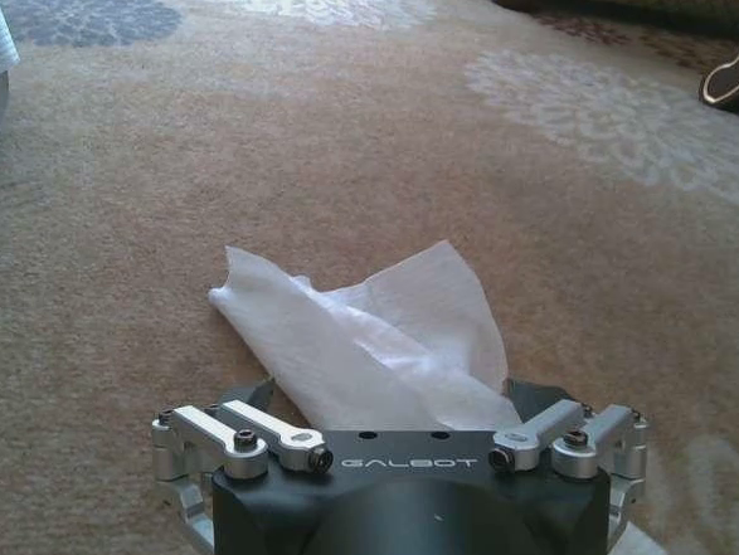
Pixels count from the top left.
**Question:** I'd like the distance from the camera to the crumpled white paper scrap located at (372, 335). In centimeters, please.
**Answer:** 25.4 cm

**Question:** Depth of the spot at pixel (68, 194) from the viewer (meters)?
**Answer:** 0.310 m

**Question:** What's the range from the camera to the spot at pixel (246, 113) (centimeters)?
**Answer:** 44.4 cm

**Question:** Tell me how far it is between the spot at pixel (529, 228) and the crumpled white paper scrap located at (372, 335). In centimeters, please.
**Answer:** 18.4 cm

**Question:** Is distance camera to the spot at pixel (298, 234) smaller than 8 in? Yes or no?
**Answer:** no

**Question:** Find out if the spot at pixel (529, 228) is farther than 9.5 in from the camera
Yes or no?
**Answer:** yes

